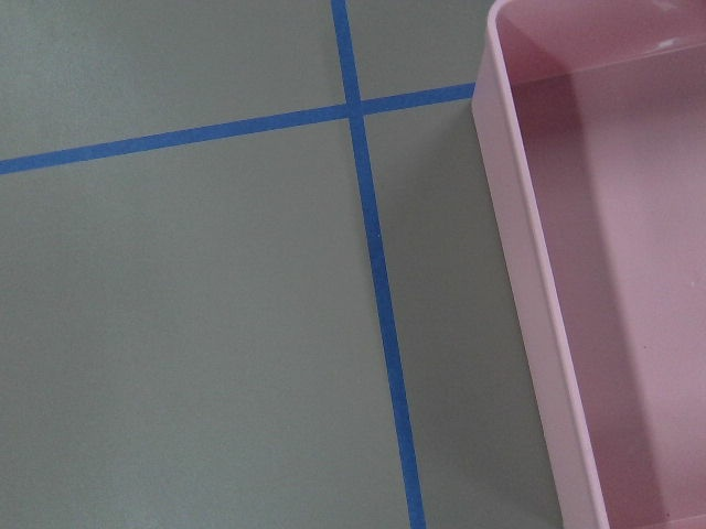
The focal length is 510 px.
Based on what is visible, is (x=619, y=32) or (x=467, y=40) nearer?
(x=619, y=32)

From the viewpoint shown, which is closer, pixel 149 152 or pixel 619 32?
pixel 619 32

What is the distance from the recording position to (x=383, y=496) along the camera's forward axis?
0.342 meters

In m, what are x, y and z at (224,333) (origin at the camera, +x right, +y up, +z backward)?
(-0.088, -0.045, -0.352)

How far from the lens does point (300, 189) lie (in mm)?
353

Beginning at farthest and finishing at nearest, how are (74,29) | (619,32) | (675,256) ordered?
(74,29) > (675,256) > (619,32)

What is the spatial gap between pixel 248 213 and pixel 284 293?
0.061 meters

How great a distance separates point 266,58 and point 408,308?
0.199m

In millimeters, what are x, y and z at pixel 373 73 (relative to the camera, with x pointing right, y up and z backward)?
(14, 134, -354)

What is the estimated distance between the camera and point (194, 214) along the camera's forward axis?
0.356 meters

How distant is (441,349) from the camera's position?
0.344 metres

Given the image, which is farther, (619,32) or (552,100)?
(552,100)

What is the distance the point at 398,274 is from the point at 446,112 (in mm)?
115

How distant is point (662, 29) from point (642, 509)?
0.304 meters

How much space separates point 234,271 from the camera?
353mm

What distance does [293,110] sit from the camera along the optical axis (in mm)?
356

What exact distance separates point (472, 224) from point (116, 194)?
0.248 metres

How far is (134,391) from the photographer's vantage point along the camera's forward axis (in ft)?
1.160

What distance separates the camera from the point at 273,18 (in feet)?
1.177

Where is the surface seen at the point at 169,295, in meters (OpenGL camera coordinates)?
(-0.127, -0.020, -0.355)

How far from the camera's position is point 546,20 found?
27.1cm

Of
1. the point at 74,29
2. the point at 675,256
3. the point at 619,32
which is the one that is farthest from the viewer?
the point at 74,29

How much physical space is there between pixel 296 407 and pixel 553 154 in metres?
0.242
